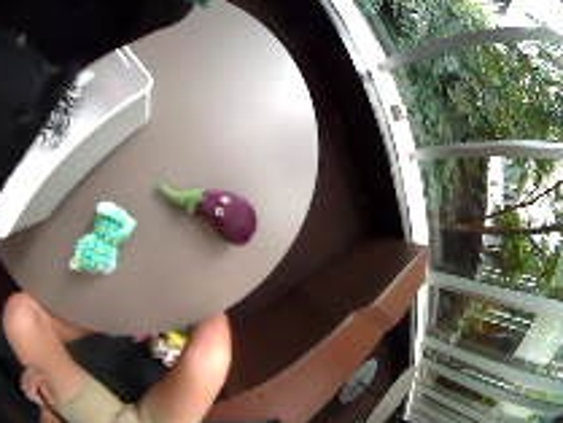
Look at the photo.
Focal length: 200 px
farther from camera (the spot at pixel (346, 284) vs the spot at pixel (351, 308)) = spot at pixel (346, 284)
sensor-to-spot at pixel (292, 238) distance (millimetres) = 558
range to the spot at pixel (335, 270) (millimetres) = 1205
Euclidean distance the spot at pixel (346, 284) to the spot at pixel (292, 238) (millimetres) = 664
nearest to cam (the spot at pixel (313, 332)|the spot at pixel (254, 303)) = spot at pixel (313, 332)
the spot at pixel (308, 375) range from camera (millimetres) = 683
the spot at pixel (254, 303) distance from the spot at pixel (351, 308) (millimetres) = 535
